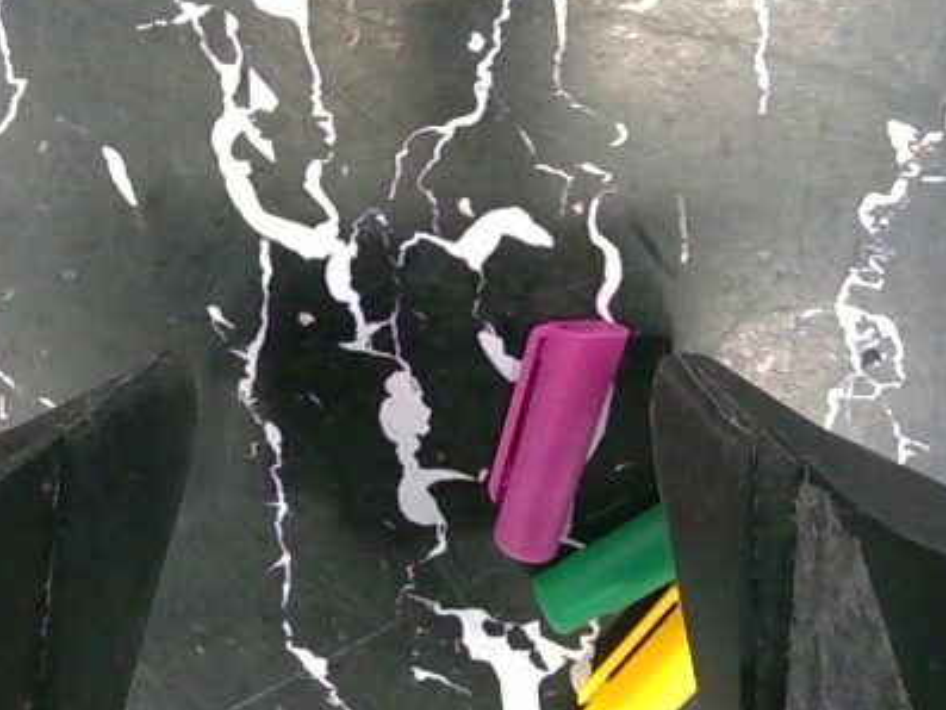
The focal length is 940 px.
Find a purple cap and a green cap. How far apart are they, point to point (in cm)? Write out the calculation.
Purple cap: at (570, 368), depth ~ 14.7 cm
Green cap: at (627, 563), depth ~ 15.6 cm
Gap across the image ~ 3.5 cm
Depth gap = 15.6 - 14.7 = 0.9 cm
Distance = sqrt(gap across the image**2 + depth gap**2) = sqrt(3.5**2 + 0.9**2) = 3.6 cm
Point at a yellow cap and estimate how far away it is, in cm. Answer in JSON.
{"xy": [639, 689], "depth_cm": 16.2}
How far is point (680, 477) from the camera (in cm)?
13.3
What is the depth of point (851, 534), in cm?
7.7
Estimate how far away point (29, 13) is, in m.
0.146
